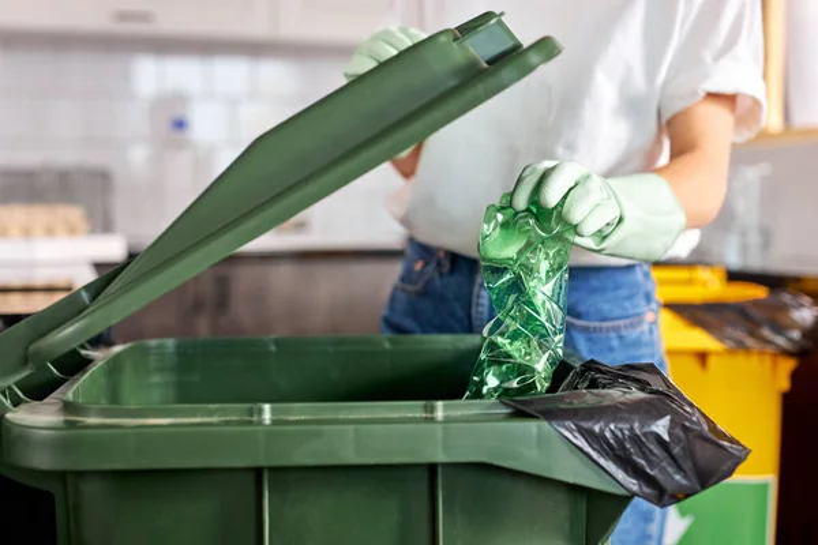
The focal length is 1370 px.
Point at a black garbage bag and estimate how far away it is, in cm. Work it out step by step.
Position in the image: (640, 429)
Edge pixels: (503, 399), (732, 473)
Size in pixels = √((732 - 503)² + (473 - 399)²) = 241 px
Real size ≈ 22.4 cm
Depth = focal length · real size / size in pixels = 1370 · 22.4 / 241 = 127.3 cm
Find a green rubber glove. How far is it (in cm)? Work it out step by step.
Position in the image: (607, 209)
Edge pixels: (518, 179), (680, 233)
Size in pixels = √((680 - 518)² + (233 - 179)²) = 171 px
Real size ≈ 19.1 cm
Depth = focal length · real size / size in pixels = 1370 · 19.1 / 171 = 153.0 cm
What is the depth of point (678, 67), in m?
1.759
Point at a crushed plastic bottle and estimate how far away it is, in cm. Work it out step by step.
Position in the image: (521, 300)
Edge pixels: (513, 395), (532, 205)
Size in pixels = √((532 - 513)² + (395 - 205)²) = 191 px
Real size ≈ 20.9 cm
Depth = focal length · real size / size in pixels = 1370 · 20.9 / 191 = 149.9 cm
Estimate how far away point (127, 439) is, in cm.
124.9
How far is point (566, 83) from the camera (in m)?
1.824
